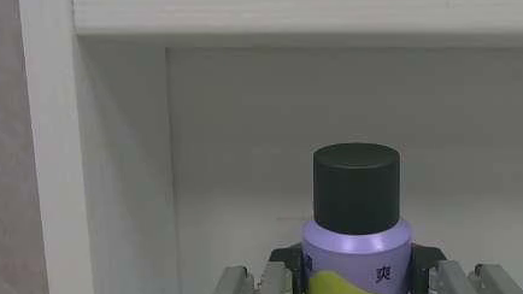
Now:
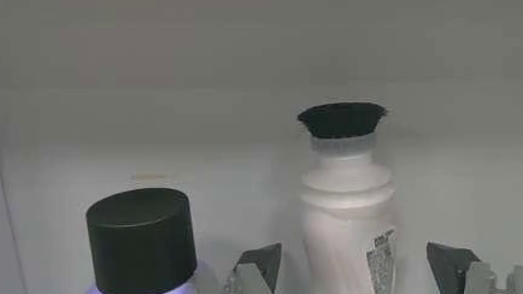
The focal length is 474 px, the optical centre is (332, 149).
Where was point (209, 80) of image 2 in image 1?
[348, 140]
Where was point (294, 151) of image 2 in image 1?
[414, 201]
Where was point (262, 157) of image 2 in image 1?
hidden
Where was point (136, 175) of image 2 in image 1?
[282, 217]
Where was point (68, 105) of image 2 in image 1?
[234, 157]
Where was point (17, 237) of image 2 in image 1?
[180, 265]
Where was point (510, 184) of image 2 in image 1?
out of view
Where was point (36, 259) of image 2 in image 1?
[193, 284]
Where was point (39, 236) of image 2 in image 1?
[198, 265]
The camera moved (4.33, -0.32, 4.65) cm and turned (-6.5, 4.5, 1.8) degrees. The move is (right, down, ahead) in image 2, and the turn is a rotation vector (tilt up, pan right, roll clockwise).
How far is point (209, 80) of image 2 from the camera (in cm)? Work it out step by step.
Match in image 1: (348, 140)
Lens distortion: small
Corrected for the turn = (348, 140) rotated by (6.5, -4.5, -1.8) degrees = (310, 86)
Shift in x = 310 - 209 = 101 px
Pixels from centre = 310 - 332 = -22 px
Depth = (focal length * move right - pixels from centre * move ahead) / shift = (474 * 4.33 - (-22) * 4.65) / 101 = (2052.42 - (-102.3)) / 101 = 2154.72 / 101 = 21.3 cm
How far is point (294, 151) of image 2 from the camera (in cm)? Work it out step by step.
Match in image 1: (414, 201)
Lens distortion: small
Corrected for the turn = (414, 201) rotated by (6.5, -4.5, -1.8) degrees = (376, 145)
Shift in x = 376 - 294 = 82 px
Pixels from centre = 376 - 332 = 44 px
Depth = (focal length * move right - pixels from centre * move ahead) / shift = (474 * 4.33 - 44 * 4.65) / 82 = (2052.42 - 204.6) / 82 = 1847.82 / 82 = 22.5 cm
